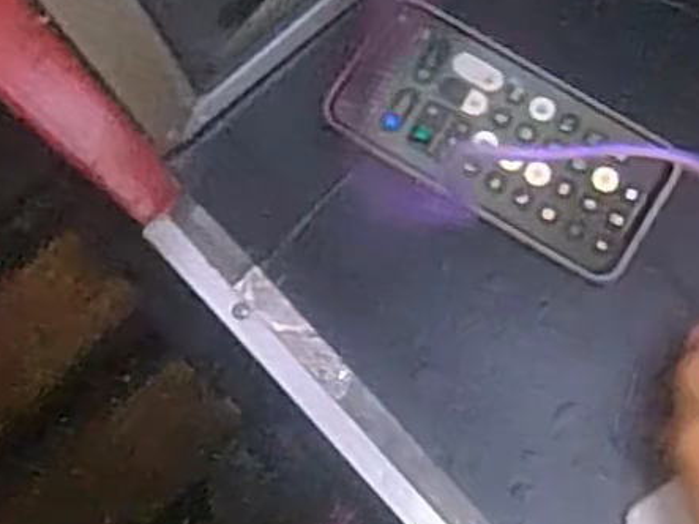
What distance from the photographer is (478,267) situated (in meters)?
0.513

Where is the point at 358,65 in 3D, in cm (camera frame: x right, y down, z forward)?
(0.7, -9.8, 53.3)

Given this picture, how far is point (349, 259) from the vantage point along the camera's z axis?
1.719 feet

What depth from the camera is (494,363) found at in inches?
19.90

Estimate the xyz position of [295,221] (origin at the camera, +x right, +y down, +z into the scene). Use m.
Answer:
(-0.024, -0.020, 0.529)

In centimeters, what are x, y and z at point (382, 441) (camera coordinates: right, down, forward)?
(1.8, 8.7, 50.4)

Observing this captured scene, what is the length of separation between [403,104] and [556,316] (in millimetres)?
131

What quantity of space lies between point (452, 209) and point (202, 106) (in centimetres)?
13.0

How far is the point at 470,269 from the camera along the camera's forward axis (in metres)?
0.514

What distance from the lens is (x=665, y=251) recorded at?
1.608 feet

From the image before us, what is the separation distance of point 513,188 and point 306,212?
10.3 centimetres

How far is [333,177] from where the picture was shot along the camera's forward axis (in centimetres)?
52.9

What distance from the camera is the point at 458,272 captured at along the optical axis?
1.686ft

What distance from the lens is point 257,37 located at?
526mm

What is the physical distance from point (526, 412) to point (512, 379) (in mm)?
18

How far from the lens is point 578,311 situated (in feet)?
1.636
